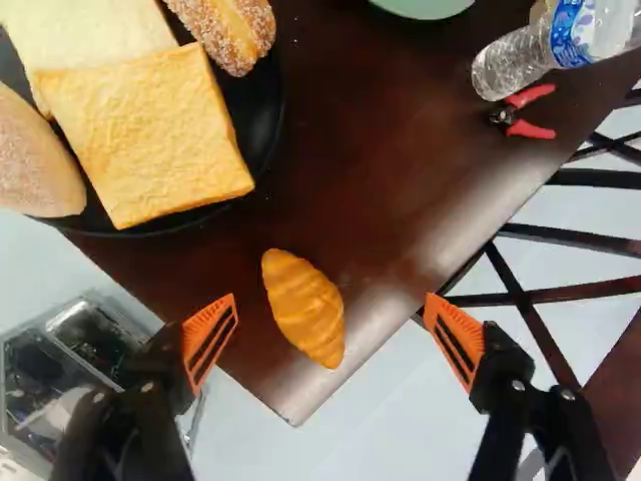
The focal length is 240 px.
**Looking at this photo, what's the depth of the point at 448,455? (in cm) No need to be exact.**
140 centimeters

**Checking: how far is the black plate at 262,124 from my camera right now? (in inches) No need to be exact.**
8 inches

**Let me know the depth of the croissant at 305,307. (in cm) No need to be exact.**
22 centimeters

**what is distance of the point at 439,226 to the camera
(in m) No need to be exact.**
0.30 meters

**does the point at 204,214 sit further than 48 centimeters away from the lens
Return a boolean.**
False

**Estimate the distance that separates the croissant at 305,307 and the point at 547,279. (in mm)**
1787 millimeters

